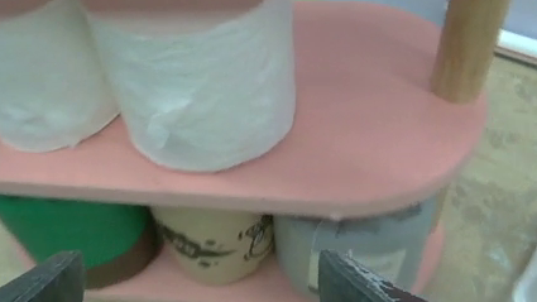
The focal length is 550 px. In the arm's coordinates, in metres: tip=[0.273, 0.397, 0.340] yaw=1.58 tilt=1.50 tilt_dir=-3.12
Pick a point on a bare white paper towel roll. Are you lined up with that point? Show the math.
Bare white paper towel roll: pixel (3, 18)
Spot straight below the gripper: below the picture
Gap right in the picture ≈ -0.105 m
Gap up in the picture ≈ 0.154 m
Picture right, in the arm's axes = (cos(yaw), sin(yaw)) = (cos(1.58), sin(1.58)) = (-0.009, 1.000)
Picture up, in the arm's axes = (-sin(yaw), cos(yaw)) = (-1.000, -0.009)
Move = gap right · picture right + gap up · picture up = -0.105 · (-0.009, 1.000) + 0.154 · (-1.000, -0.009) = (-0.153, -0.106) m
Goal = tip + move = (0.273, 0.397) + (-0.153, -0.106) = (0.120, 0.291) m
Length of the move = √((-0.153)² + (-0.106)²) = 0.186 m
Lined up (within 0.02 m)? 0.186 ≥ 0.02, so no
